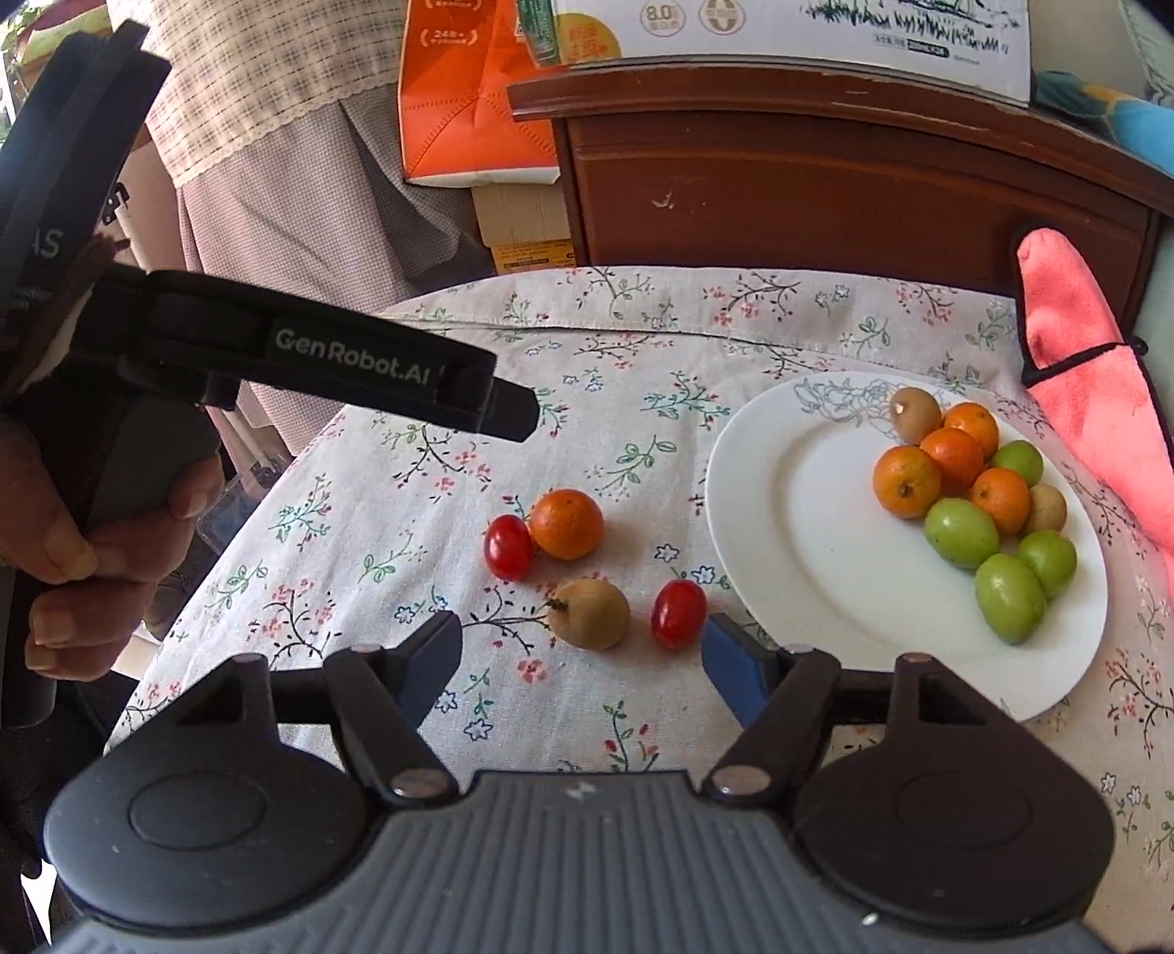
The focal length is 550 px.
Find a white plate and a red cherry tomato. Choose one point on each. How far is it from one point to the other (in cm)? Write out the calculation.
White plate: pixel (829, 571), depth ≈ 20.2 cm
Red cherry tomato: pixel (679, 610), depth ≈ 19.0 cm
Difference in the image plane ≈ 6.5 cm
Depth difference = 20.2 − 19.0 = 1.2 cm
Total distance = √(difference in the image plane² + depth difference²) = √(6.5² + 1.2²) = 6.6 cm
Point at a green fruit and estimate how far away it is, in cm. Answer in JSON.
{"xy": [1012, 601], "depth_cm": 15.4}
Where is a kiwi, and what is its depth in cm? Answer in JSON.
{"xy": [915, 415], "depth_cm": 23.3}
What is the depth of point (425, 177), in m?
0.452
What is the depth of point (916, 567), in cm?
19.6
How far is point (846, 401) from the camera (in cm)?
26.5
